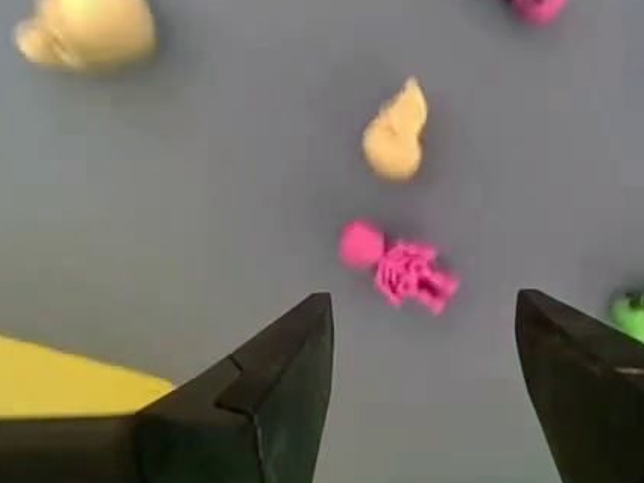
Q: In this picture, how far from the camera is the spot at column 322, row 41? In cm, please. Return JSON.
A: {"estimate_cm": 13.2}
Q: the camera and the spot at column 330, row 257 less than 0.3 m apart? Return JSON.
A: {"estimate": true}
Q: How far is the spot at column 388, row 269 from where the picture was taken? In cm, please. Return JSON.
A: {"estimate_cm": 13.5}
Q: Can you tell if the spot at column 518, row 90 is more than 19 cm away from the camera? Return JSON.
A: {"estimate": false}
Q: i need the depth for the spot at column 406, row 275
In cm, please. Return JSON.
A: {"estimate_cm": 13.5}
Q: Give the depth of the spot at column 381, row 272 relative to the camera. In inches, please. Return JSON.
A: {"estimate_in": 5.4}
